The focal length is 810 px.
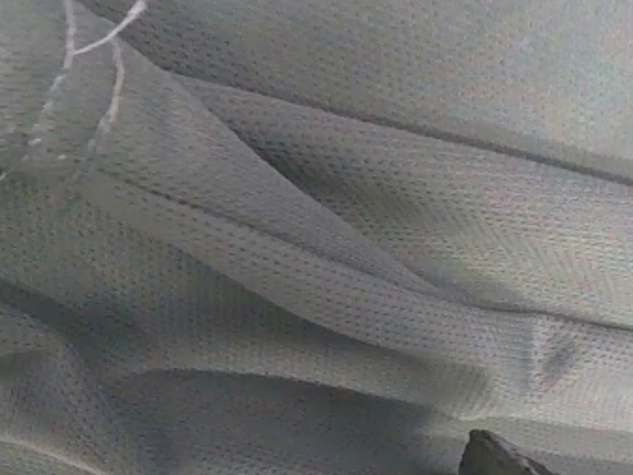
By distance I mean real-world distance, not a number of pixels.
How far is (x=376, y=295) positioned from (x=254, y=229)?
0.079ft

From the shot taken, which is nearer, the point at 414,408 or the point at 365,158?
the point at 365,158

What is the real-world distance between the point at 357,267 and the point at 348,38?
3.6 cm

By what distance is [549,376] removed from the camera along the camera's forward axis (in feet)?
0.486

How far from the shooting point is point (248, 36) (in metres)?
0.116

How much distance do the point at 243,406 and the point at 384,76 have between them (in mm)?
61

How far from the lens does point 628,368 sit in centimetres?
15.2

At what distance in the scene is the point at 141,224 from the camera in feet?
0.392

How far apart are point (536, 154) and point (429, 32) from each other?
2.9 centimetres

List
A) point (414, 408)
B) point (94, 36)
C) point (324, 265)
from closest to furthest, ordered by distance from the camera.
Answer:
point (94, 36) → point (324, 265) → point (414, 408)

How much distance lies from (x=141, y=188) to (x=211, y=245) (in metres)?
0.014

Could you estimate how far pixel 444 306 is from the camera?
0.140 meters

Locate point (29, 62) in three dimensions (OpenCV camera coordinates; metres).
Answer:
(-0.036, -0.022, 0.102)

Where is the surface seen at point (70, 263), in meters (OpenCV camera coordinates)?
(-0.038, 0.004, 0.121)

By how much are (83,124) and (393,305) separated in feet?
0.192

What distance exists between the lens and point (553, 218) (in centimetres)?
13.7

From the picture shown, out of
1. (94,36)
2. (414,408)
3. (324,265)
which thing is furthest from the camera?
(414,408)

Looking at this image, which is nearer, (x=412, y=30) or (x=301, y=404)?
(x=412, y=30)

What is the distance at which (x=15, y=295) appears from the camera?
121mm

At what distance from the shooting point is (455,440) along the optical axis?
0.154 meters

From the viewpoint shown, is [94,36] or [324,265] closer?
[94,36]

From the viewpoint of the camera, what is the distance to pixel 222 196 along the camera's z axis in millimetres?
120

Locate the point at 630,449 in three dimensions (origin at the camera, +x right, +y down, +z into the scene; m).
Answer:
(0.064, 0.044, 0.167)
